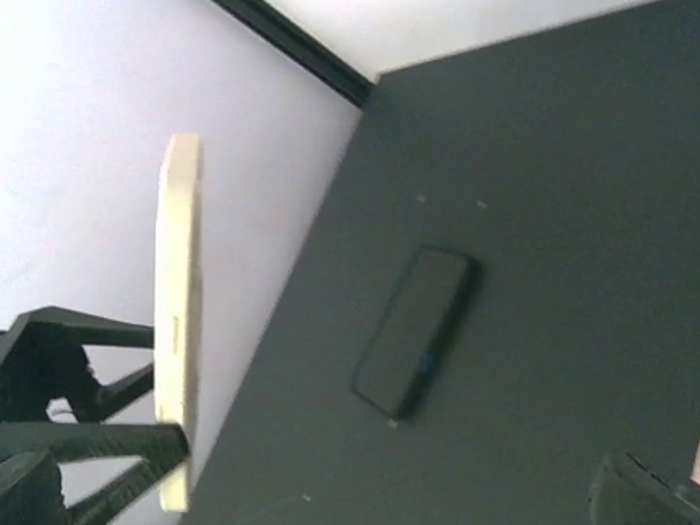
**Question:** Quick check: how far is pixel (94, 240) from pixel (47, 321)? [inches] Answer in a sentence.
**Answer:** The direct distance between pixel (94, 240) and pixel (47, 321) works out to 16.3in.

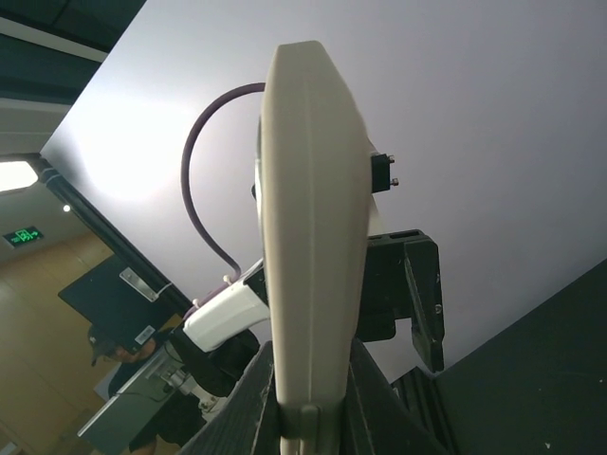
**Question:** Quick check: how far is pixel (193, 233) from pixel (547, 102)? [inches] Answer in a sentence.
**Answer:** The direct distance between pixel (193, 233) and pixel (547, 102) works out to 28.7in.

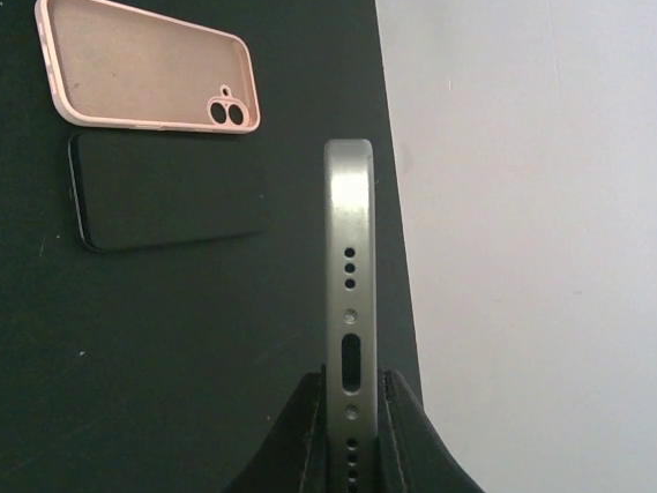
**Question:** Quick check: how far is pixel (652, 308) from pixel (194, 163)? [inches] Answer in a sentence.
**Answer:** The direct distance between pixel (652, 308) and pixel (194, 163) works out to 16.3in.

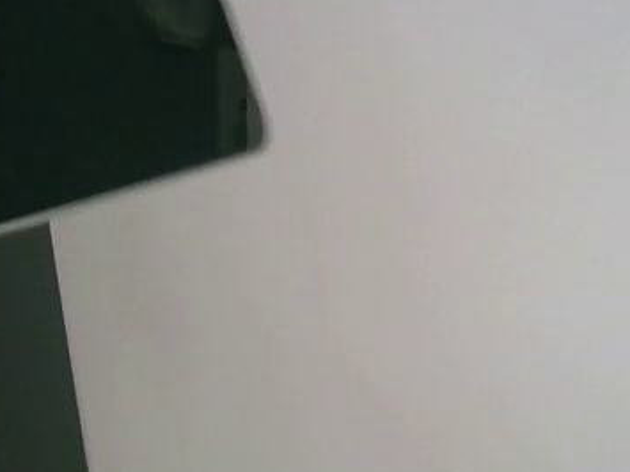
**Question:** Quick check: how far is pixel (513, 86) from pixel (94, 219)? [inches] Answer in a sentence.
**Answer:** The direct distance between pixel (513, 86) and pixel (94, 219) works out to 16.6in.

